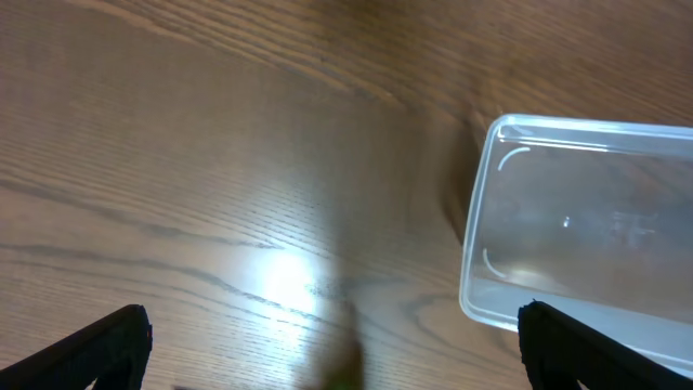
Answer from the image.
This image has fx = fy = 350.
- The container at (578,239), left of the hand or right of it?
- Right
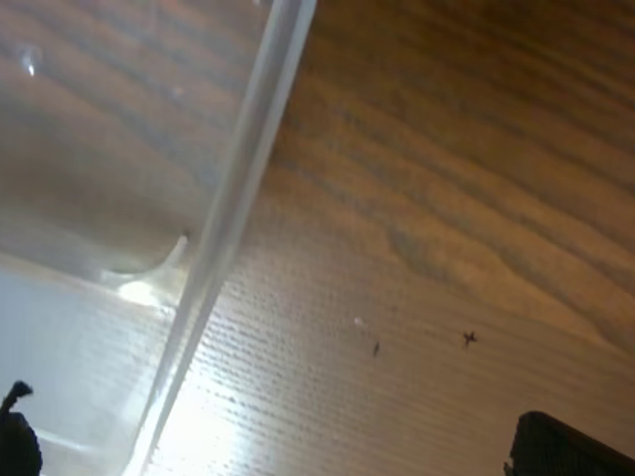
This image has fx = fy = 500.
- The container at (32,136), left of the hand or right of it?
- Left
